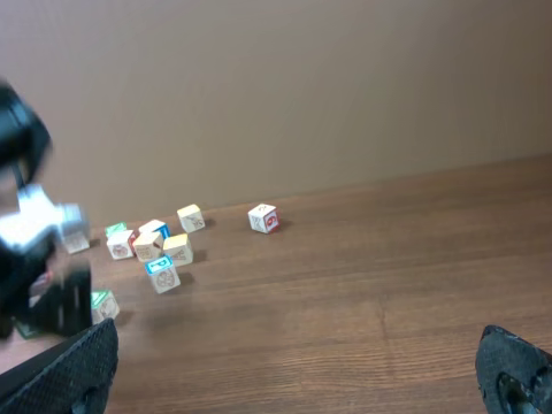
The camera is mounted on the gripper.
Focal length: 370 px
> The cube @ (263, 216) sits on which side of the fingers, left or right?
left
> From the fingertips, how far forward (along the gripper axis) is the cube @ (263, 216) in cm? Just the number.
39.5
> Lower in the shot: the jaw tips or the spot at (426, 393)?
the spot at (426, 393)
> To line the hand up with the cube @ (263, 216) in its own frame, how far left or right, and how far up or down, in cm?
5.0 to the left; 15.7 down
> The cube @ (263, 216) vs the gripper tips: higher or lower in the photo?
higher
